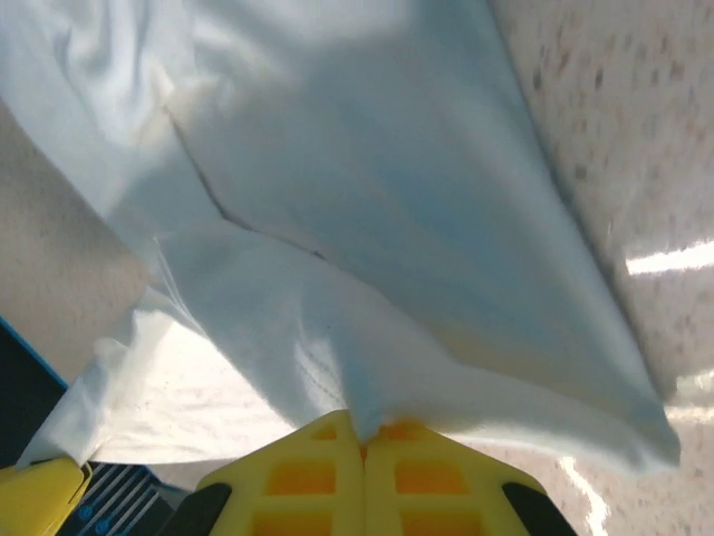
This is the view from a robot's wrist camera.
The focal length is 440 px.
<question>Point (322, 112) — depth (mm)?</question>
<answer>~164 mm.</answer>
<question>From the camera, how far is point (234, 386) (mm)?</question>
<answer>~215 mm.</answer>
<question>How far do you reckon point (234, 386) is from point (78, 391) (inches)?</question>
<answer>~3.1 in.</answer>
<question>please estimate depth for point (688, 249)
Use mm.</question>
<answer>~134 mm.</answer>
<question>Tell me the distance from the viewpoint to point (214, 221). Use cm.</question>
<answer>~20.1 cm.</answer>
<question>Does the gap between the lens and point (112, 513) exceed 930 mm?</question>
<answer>No.</answer>
